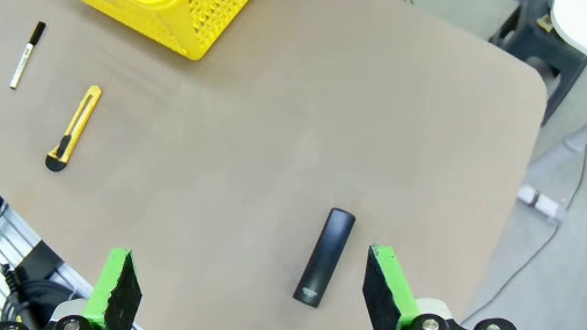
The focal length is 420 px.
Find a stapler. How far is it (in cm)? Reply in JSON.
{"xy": [325, 256], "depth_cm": 44.1}
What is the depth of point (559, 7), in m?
0.58
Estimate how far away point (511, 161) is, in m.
0.49
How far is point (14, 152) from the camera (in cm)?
60.9
